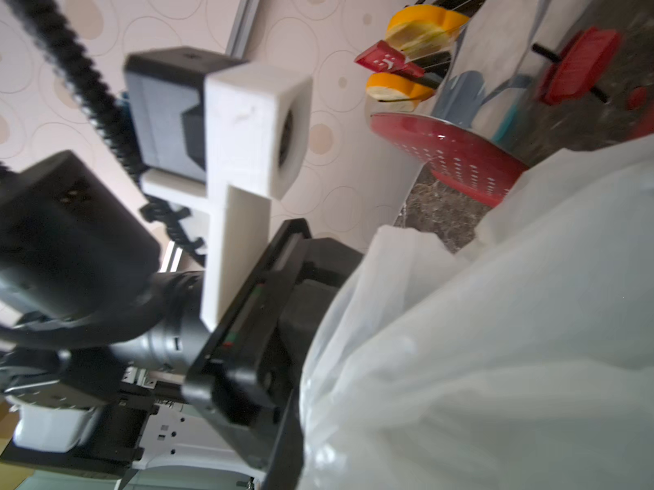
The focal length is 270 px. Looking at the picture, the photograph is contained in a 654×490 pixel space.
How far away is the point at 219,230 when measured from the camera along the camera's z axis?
0.08 m

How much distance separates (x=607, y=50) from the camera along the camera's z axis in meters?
0.20

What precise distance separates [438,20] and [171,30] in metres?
0.47

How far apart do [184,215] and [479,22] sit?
0.28 meters

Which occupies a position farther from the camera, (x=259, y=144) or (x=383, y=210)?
(x=383, y=210)

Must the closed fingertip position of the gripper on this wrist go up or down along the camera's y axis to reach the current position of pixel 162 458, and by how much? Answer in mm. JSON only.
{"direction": "down", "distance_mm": 239}

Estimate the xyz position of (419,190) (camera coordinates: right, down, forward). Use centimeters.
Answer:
(18.7, -10.4, 57.0)

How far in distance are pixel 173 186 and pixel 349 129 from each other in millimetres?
568

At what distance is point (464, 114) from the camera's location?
0.24 meters

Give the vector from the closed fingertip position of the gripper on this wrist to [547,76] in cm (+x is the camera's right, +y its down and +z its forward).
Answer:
(17.4, -17.2, 12.5)

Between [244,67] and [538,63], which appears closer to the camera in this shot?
[244,67]

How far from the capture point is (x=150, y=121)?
73 mm

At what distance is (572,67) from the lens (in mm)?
208

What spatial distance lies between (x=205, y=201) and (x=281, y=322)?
0.157 feet

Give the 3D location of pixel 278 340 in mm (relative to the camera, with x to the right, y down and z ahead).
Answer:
(-18, 33, 101)

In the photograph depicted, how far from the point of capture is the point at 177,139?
75 millimetres

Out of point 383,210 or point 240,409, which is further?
point 383,210

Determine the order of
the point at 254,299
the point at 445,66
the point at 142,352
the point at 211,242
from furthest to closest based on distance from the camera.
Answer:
the point at 445,66
the point at 142,352
the point at 254,299
the point at 211,242

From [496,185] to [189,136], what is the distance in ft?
0.98

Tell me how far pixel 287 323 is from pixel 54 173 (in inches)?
3.72

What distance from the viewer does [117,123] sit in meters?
0.08

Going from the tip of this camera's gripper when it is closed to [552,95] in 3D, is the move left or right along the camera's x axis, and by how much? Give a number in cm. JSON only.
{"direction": "right", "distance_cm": 17.6}

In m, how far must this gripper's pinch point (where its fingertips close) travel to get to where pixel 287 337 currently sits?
0.02

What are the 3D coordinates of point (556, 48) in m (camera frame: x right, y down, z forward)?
(0.170, -0.137, 0.213)

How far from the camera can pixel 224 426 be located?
0.10m

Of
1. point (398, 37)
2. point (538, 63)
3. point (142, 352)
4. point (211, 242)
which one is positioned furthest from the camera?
point (398, 37)

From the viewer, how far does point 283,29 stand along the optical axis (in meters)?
0.51
